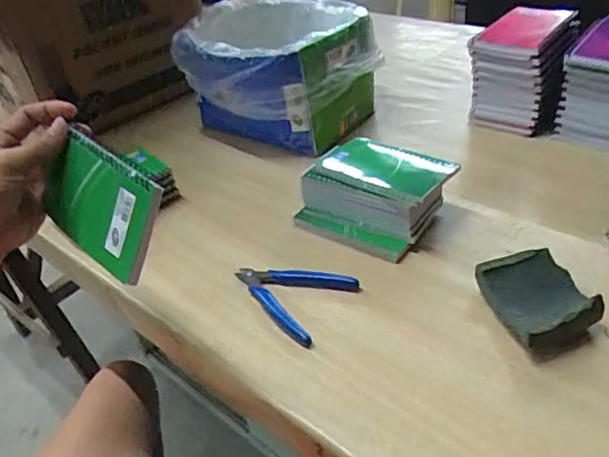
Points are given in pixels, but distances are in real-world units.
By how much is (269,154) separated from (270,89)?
0.12 m

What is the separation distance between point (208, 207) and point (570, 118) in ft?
1.53

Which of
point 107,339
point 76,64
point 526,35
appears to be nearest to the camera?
point 526,35

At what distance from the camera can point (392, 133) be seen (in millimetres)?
801

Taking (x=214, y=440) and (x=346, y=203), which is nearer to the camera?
(x=346, y=203)

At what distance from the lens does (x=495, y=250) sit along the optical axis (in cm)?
53.8

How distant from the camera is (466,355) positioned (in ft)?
1.46

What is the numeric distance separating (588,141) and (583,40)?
0.12 meters

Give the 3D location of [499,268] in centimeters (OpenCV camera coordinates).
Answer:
(17.6, 3.6, 49.0)

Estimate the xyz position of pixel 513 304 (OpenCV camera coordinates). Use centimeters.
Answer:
(17.6, 6.4, 45.9)

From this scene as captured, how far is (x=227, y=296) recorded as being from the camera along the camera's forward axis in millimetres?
533

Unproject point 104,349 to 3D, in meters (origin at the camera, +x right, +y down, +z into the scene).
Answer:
(-0.606, 0.365, 1.639)

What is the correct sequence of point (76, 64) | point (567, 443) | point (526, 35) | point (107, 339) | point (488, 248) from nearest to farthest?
1. point (567, 443)
2. point (488, 248)
3. point (526, 35)
4. point (76, 64)
5. point (107, 339)

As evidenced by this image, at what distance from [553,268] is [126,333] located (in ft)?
4.54

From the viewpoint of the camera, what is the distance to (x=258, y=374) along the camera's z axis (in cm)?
44.9

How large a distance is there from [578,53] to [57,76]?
2.312 ft

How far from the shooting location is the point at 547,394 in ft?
1.34

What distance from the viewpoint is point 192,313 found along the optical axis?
517 mm

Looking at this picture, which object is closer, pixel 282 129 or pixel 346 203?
pixel 346 203

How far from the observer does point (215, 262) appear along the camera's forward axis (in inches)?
22.86

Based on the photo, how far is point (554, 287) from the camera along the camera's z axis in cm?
46.4

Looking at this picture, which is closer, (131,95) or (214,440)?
(131,95)

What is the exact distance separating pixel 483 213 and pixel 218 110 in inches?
15.49
